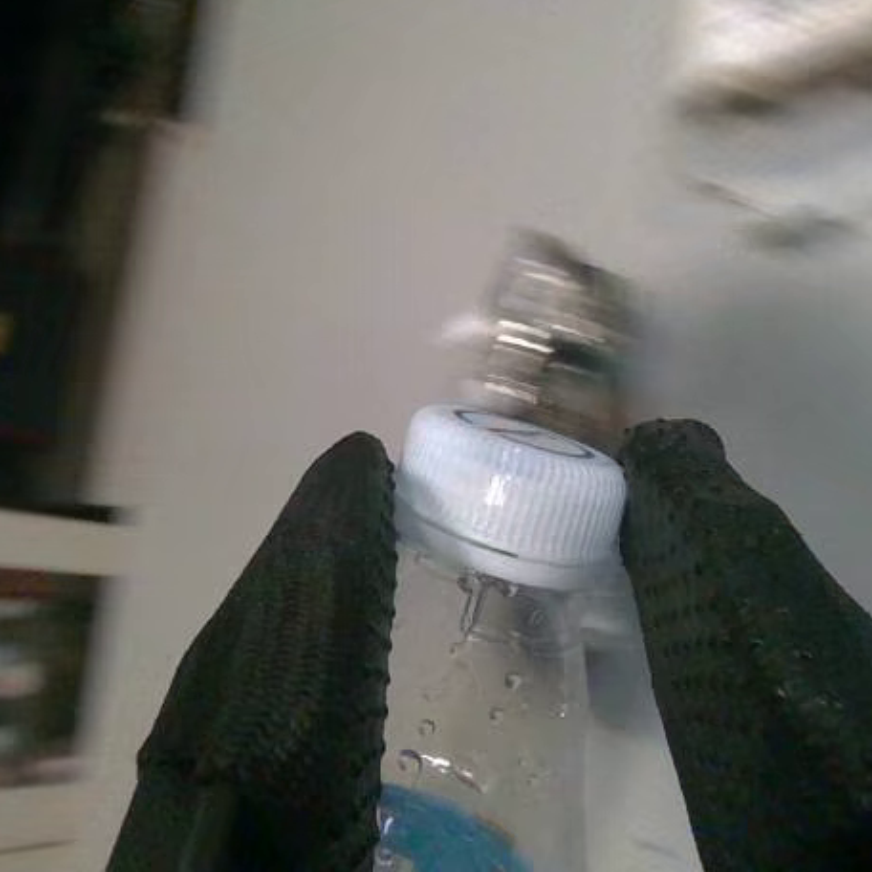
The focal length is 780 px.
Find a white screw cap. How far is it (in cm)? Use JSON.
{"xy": [503, 498], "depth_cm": 8.9}
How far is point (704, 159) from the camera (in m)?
0.189
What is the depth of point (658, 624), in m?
0.082
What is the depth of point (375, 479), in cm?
8.9
